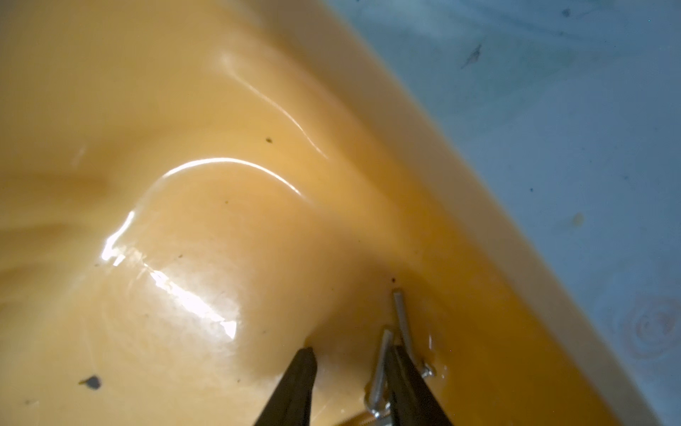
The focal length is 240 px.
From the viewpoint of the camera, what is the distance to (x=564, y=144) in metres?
0.104

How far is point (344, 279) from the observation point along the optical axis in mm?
91

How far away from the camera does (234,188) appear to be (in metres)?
0.080

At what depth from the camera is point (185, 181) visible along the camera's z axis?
7.7 cm

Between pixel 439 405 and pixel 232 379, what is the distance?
7.3 centimetres

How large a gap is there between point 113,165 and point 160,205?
0.60 inches

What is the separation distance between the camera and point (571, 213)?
110mm

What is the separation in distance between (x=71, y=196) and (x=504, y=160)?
151 mm

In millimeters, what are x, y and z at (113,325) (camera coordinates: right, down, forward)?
(-80, 34, 83)

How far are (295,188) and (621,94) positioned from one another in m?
0.146

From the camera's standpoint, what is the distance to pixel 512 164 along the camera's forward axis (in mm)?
101

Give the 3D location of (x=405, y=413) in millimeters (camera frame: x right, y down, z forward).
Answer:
(18, 51, 69)

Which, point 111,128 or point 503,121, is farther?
point 503,121

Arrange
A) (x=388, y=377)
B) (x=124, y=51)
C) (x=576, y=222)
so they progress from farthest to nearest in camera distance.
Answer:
1. (x=576, y=222)
2. (x=388, y=377)
3. (x=124, y=51)

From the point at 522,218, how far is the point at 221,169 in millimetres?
124

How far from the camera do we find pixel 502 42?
91mm

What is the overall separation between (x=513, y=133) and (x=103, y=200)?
5.84 inches

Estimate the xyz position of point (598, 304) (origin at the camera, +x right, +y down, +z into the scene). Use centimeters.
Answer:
(13.1, 4.0, 12.3)

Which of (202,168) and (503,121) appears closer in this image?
(202,168)

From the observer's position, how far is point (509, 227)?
0.347ft

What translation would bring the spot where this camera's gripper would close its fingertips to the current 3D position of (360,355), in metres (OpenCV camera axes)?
(0.006, -0.002, -0.001)

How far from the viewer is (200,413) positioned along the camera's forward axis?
91 millimetres

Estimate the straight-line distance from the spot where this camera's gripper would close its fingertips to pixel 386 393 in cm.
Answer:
2.2

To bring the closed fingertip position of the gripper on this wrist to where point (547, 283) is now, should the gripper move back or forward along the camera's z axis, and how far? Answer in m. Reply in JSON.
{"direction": "forward", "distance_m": 0.019}

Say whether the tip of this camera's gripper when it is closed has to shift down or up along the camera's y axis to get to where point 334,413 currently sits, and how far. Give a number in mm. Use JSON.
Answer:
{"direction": "down", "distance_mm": 21}

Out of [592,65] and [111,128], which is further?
[592,65]

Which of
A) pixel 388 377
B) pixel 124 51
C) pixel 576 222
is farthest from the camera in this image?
pixel 576 222
